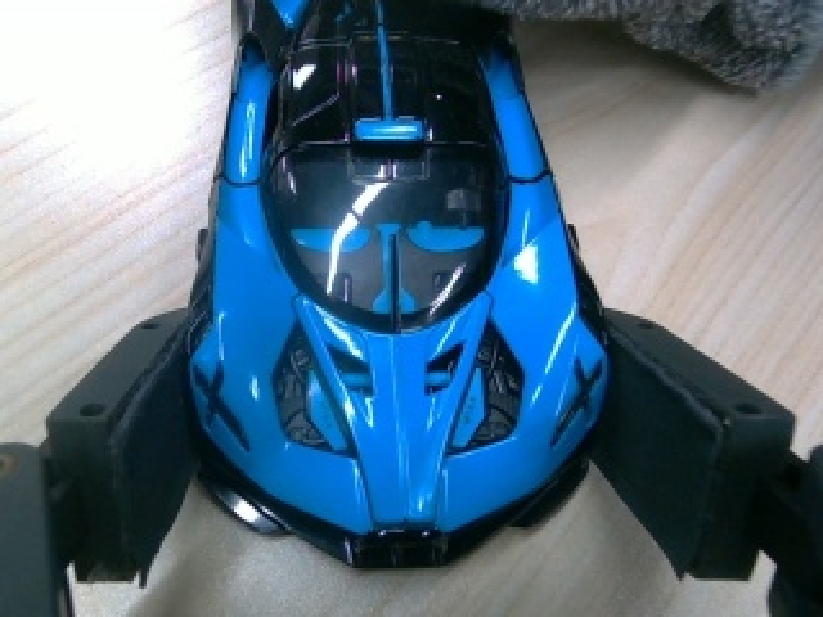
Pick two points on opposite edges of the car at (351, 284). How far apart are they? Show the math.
Real size ≈ 5.9 cm
Edges: (196, 284), (590, 284)
Apparent size = 590 - 196 = 394 px
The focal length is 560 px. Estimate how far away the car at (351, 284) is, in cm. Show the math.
Depth = focal length * real size / apparent size = 560 * 5.9 / 394 = 8.4 cm
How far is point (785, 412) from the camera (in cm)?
6.1
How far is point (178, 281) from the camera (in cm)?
12.1
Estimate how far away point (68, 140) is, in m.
0.14
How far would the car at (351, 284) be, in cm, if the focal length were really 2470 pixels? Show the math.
Depth = focal length * real size / apparent size = 2470 * 5.9 / 394 = 37.0 cm
